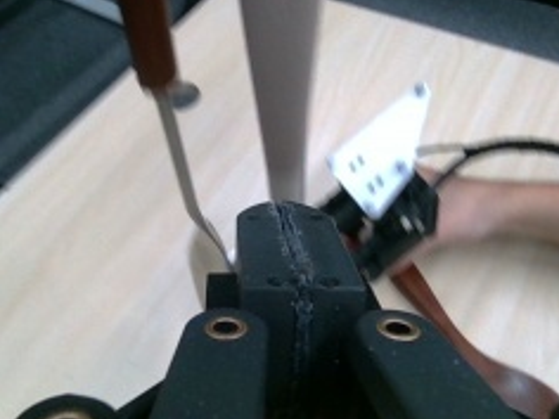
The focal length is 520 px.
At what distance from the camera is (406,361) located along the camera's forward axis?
6.8 centimetres

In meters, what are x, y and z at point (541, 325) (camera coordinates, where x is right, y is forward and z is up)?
(0.215, 0.442, -0.096)

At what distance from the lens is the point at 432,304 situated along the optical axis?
43.9 centimetres

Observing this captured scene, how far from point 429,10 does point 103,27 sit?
3.585 feet

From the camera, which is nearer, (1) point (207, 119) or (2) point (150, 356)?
(2) point (150, 356)

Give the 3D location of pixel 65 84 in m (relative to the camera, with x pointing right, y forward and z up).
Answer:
(-0.695, 1.611, 0.407)

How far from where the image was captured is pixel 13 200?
0.527 m

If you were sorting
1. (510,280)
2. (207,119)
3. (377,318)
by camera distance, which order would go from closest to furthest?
(377,318), (510,280), (207,119)

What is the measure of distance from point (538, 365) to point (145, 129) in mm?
447

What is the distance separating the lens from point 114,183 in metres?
0.536

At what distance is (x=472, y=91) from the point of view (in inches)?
23.60

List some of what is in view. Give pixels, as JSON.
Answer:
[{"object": "brown-handled utensil", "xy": [140, 10]}]

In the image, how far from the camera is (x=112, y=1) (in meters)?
1.852

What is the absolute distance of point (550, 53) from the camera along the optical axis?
1518mm

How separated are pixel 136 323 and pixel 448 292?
275mm

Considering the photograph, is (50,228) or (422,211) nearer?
(422,211)

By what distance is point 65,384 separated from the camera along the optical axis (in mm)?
415

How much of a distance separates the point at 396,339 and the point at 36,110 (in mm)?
1698
